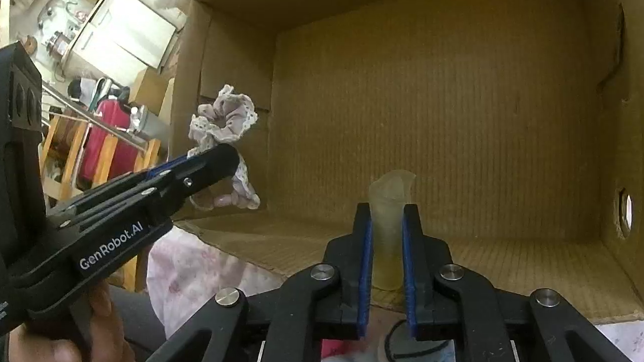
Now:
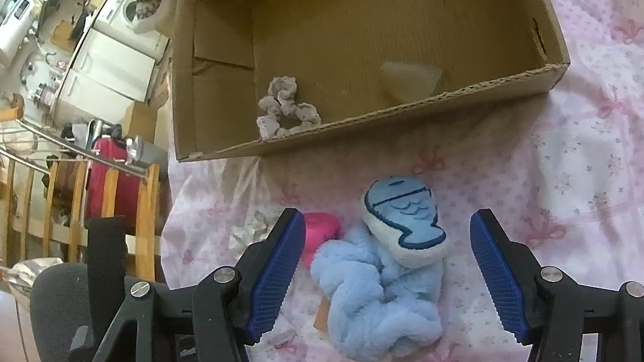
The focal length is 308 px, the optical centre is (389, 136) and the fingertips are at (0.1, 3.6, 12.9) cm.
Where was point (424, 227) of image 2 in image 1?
out of view
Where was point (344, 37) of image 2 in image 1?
[382, 110]
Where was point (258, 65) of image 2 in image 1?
[274, 108]
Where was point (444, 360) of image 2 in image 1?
out of view
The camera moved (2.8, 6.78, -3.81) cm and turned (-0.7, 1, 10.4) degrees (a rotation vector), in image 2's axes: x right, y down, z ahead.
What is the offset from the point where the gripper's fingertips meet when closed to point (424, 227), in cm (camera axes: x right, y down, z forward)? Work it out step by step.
In image 1: out of view, so can't triangulate
Estimated depth ≈ 14.6 cm
Right of the camera ≈ 1.7 cm
Down from the camera ≈ 4.5 cm
From the fingertips = (right, down, depth) − fingertips = (1.7, 4.5, 14.6) − (0.1, 3.6, 12.9) = (1.6, 0.9, 1.7) cm
Would the fingertips close on that exact spot? maybe
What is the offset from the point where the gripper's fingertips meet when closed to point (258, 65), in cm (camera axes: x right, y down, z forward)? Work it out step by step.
In image 1: (274, 108)
Lens distortion: too large to triangulate
Estimated depth ≈ 30.8 cm
Right of the camera ≈ -14.4 cm
Down from the camera ≈ -7.8 cm
From the fingertips = (right, down, depth) − fingertips = (-14.4, -7.8, 30.8) − (0.1, 3.6, 12.9) = (-14.5, -11.4, 17.9) cm
Would the fingertips close on that exact spot? no
